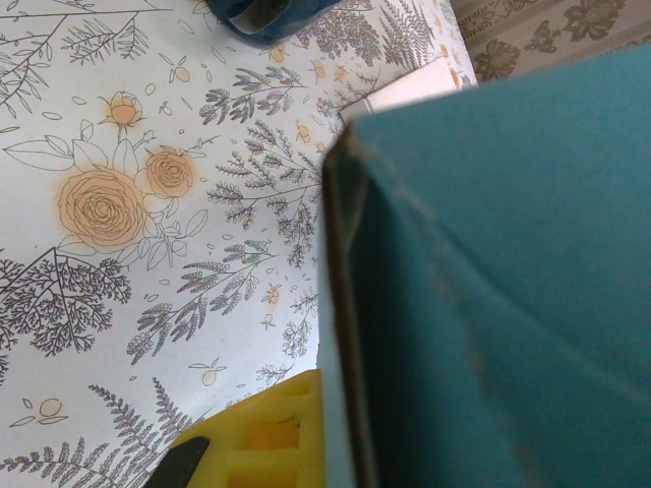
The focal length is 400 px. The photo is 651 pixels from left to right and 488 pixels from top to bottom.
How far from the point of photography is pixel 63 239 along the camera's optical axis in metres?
0.18

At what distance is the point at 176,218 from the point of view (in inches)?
8.66

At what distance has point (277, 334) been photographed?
256mm

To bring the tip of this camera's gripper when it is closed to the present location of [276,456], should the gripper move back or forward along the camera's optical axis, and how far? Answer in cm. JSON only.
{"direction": "back", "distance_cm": 3.4}

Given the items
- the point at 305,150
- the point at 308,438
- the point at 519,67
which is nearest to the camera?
the point at 308,438

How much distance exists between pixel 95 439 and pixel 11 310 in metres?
0.07

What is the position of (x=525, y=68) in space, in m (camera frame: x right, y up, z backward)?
(0.314, 0.282, -0.628)

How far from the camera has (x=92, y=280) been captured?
0.603 feet

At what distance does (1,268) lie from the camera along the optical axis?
161mm

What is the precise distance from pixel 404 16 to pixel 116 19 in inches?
14.32

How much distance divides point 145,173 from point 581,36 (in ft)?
2.12

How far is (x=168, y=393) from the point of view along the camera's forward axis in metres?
0.20

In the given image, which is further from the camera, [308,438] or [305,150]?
[305,150]

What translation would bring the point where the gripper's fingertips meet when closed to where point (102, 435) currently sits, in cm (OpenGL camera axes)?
(-10.4, -5.1, -8.2)

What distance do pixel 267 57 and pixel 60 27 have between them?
136 mm

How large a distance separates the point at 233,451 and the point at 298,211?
235mm

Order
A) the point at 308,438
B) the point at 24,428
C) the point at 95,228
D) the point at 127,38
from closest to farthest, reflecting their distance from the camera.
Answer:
the point at 308,438
the point at 24,428
the point at 95,228
the point at 127,38

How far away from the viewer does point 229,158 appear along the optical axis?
25.3cm

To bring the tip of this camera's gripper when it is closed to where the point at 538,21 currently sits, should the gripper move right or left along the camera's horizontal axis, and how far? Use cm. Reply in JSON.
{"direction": "right", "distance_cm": 31.5}

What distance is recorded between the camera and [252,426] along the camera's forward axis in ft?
0.24

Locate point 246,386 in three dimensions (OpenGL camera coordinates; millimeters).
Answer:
(-49, -84, -233)

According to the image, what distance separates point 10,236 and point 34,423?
0.08m

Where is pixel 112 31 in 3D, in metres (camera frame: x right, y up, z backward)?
(-0.117, 0.115, -0.211)

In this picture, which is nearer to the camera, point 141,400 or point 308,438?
point 308,438

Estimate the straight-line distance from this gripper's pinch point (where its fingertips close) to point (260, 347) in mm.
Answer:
161

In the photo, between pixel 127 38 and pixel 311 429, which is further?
pixel 127 38

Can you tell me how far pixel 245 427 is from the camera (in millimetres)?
72
